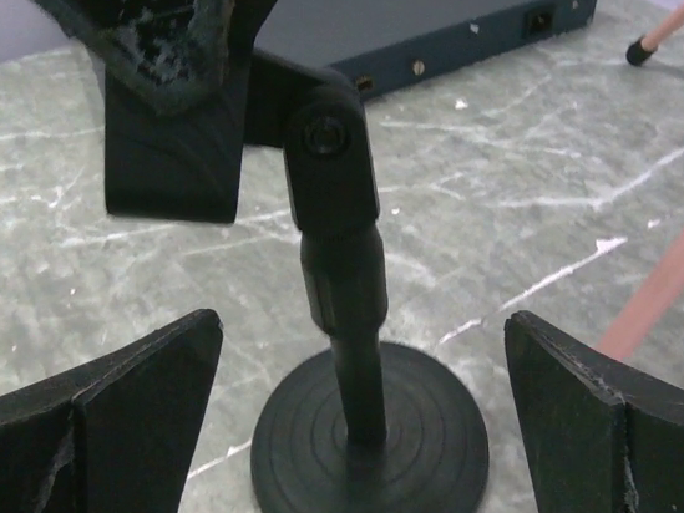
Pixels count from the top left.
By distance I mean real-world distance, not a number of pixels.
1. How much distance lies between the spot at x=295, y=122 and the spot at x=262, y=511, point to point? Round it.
0.18m
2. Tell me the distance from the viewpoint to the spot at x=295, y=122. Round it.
0.12m
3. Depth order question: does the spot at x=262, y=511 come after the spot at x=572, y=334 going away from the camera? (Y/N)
N
